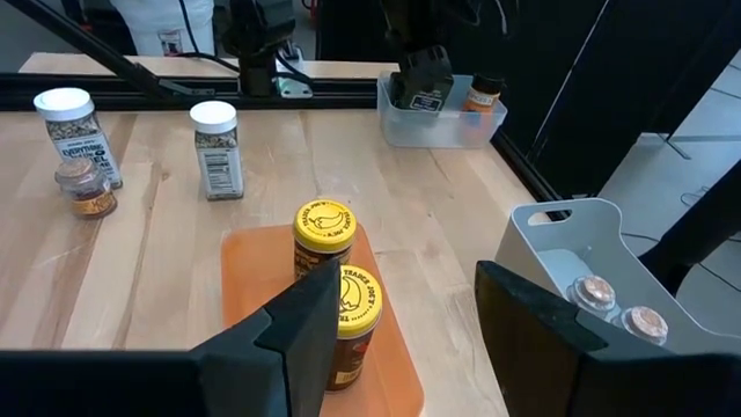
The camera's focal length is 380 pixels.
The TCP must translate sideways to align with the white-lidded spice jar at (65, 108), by 30.6 centimetres left.
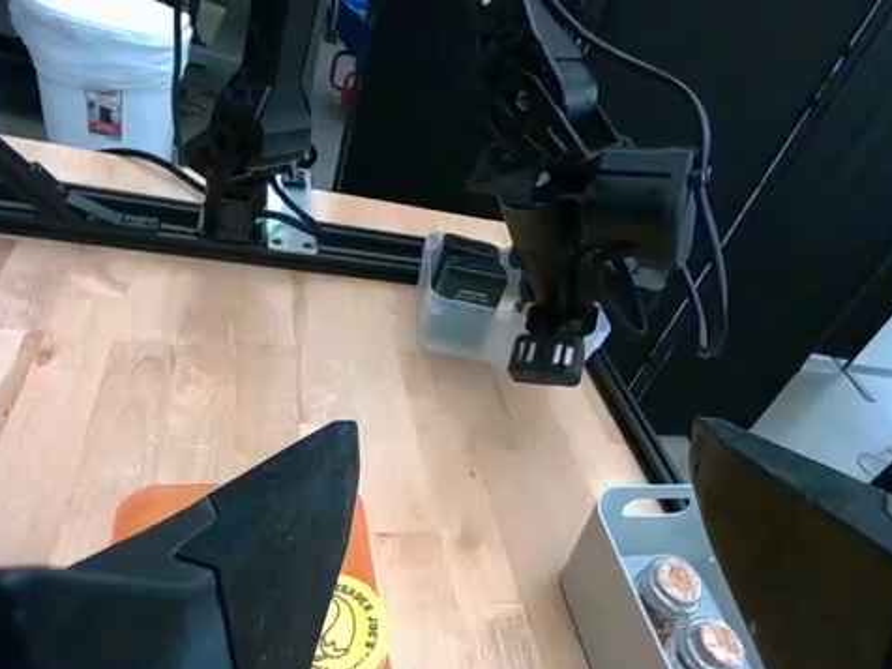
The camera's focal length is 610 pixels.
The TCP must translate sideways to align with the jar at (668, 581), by 11.7 centimetres right.
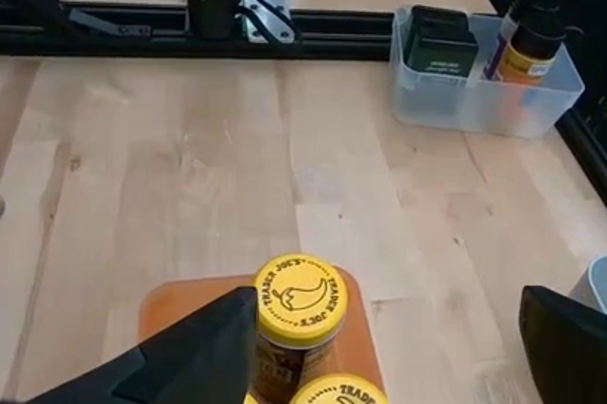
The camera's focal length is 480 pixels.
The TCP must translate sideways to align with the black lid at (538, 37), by 16.2 centimetres right.
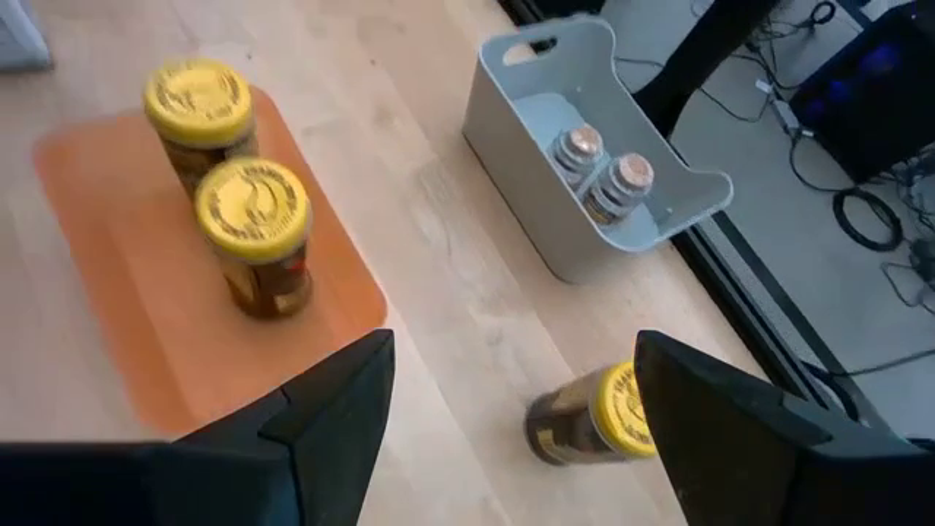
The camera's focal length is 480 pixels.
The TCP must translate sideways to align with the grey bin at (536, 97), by 5.1 centimetres right.
